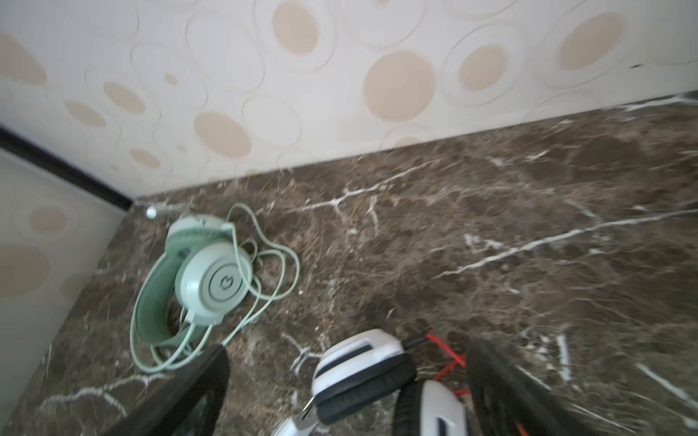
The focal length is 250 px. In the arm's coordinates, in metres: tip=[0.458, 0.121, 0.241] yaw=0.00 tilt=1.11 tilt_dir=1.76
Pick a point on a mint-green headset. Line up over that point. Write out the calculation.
Mint-green headset: pixel (204, 265)
Where the gripper would land: (408, 377)
Offset right in the image ~ -0.250 m
Offset up in the image ~ 0.125 m
Image right, in the arm's axes = (cos(yaw), sin(yaw)) = (cos(0.00), sin(0.00)) = (1.000, 0.000)
Image up, in the arm's axes = (-sin(yaw), cos(yaw)) = (0.000, 1.000)
Move = offset right * image right + offset up * image up = -0.250 * (1.000, 0.000) + 0.125 * (0.000, 1.000) = (-0.250, 0.125) m
Goal = tip + move = (0.458, 0.121) + (-0.250, 0.125) = (0.208, 0.246) m
Length of the move = sqrt((-0.250)**2 + 0.125**2) = 0.280 m
Already lined up (within 0.02 m)? 0.280 >= 0.02, so no
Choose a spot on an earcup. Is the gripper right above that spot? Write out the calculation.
Earcup: pixel (354, 398)
Where the gripper would land: (408, 377)
Offset right in the image ~ -0.041 m
Offset up in the image ~ -0.013 m
Image right, in the arm's axes = (cos(yaw), sin(yaw)) = (cos(0.00), sin(0.00)) = (1.000, 0.000)
Image up, in the arm's axes = (-sin(yaw), cos(yaw)) = (0.000, 1.000)
Move = offset right * image right + offset up * image up = -0.041 * (1.000, 0.000) + (-0.013) * (0.000, 1.000) = (-0.041, -0.013) m
Goal = tip + move = (0.458, 0.121) + (-0.041, -0.013) = (0.417, 0.108) m
Length of the move = sqrt((-0.041)**2 + (-0.013)**2) = 0.043 m
Lined up (within 0.02 m)? 0.043 >= 0.02, so no
